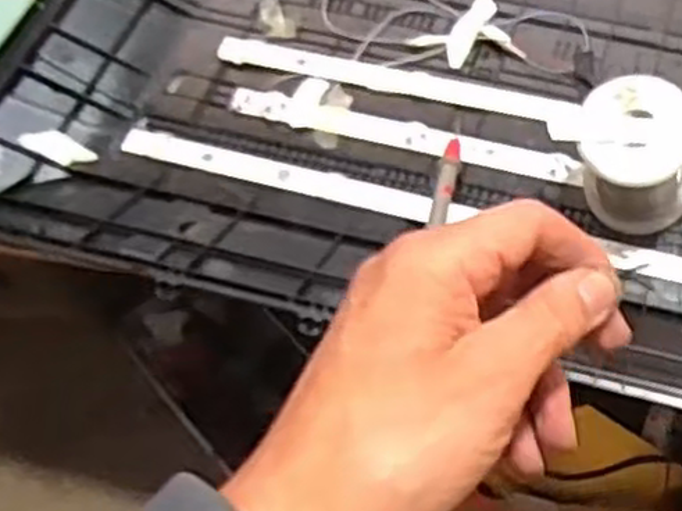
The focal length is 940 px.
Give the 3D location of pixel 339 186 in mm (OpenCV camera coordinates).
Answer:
(2, -39, 550)

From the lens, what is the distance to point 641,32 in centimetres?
54.8

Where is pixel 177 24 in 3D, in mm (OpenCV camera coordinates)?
(-94, -143, 617)

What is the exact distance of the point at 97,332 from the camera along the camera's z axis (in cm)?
79.9

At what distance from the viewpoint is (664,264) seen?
482 millimetres

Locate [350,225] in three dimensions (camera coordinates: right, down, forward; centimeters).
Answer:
(0.8, -1.7, 53.5)

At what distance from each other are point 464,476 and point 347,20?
381 millimetres

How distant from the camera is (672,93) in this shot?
447 mm

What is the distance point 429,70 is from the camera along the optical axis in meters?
0.569

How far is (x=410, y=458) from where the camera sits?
27.3cm

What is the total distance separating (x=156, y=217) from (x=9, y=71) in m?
0.126

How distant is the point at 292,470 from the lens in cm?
28.2

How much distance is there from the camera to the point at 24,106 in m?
0.587

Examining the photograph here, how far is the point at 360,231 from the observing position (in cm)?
53.2
